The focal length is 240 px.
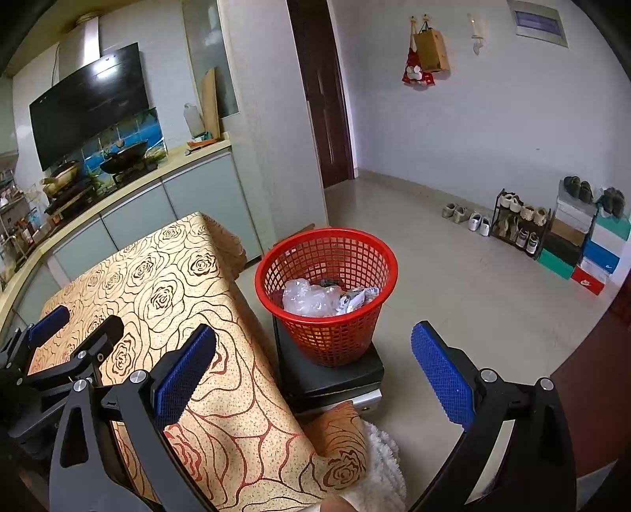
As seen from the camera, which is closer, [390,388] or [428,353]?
[428,353]

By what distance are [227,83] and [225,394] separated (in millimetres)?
1110

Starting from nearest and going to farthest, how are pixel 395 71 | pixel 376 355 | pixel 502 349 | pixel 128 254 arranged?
pixel 376 355
pixel 128 254
pixel 502 349
pixel 395 71

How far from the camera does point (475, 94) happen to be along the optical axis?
1068 millimetres

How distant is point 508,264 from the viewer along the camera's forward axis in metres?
1.107

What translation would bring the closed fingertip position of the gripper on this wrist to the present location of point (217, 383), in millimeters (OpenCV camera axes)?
(-101, 94, 87)

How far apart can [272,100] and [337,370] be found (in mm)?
991

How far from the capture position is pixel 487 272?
1.107 metres

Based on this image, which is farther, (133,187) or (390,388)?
(133,187)

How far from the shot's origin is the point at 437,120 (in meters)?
1.441

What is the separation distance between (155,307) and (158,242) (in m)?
0.253

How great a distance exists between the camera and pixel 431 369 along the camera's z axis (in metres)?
0.087

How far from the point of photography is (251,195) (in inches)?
46.35

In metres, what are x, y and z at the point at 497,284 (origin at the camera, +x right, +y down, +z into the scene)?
(0.989, 0.140, 1.026)

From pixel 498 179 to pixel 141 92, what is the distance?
2.429 meters

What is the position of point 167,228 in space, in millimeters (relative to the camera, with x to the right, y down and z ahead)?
(-390, -81, 560)

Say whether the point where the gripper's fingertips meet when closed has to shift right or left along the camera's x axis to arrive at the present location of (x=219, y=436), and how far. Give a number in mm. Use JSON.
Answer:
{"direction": "left", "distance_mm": 89}

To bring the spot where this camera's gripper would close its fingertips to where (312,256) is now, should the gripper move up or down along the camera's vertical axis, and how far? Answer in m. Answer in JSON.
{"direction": "up", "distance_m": 0.040}

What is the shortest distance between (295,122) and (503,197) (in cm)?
132.2

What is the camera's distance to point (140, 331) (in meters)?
0.287

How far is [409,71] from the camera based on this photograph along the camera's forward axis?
4.167ft

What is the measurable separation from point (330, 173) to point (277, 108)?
4.793ft

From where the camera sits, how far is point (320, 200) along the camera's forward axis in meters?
1.236

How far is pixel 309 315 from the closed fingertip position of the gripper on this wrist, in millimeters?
197

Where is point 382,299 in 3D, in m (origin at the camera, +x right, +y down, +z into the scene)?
(0.083, 0.050, 0.282)

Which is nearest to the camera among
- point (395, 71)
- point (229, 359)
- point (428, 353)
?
point (428, 353)

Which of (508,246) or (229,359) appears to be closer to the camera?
(229,359)
